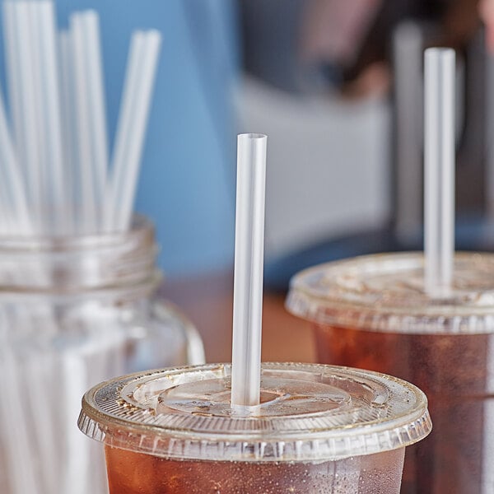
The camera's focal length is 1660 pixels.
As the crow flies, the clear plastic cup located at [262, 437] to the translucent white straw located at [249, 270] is 5.9 cm.
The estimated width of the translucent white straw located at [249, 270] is 0.7 cm.
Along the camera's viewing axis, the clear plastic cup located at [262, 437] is 43.7 cm out.
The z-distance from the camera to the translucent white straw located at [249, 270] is 47.7 cm.
